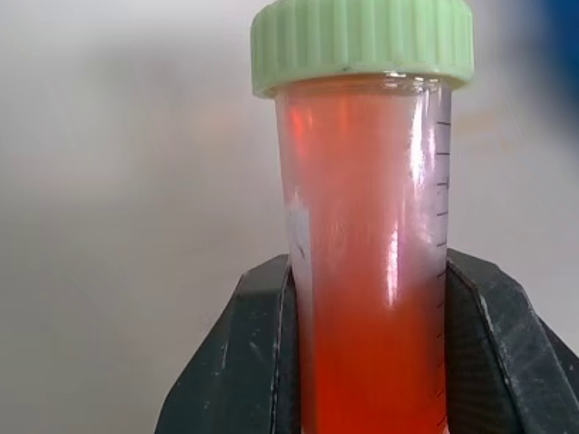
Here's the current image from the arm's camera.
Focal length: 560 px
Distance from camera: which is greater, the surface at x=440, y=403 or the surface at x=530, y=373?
The surface at x=440, y=403 is the farther one.
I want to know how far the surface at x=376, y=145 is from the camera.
Looks like 7.7 cm.
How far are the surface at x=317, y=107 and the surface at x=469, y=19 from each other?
About 2.7 cm, straight-line.
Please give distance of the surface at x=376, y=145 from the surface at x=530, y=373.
Roughly 3.5 cm in a straight line.
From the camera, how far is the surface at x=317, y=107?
Estimated at 7.8 cm.
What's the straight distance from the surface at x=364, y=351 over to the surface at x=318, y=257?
About 1.5 cm, straight-line.
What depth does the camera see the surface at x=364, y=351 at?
It's about 7.8 cm away.
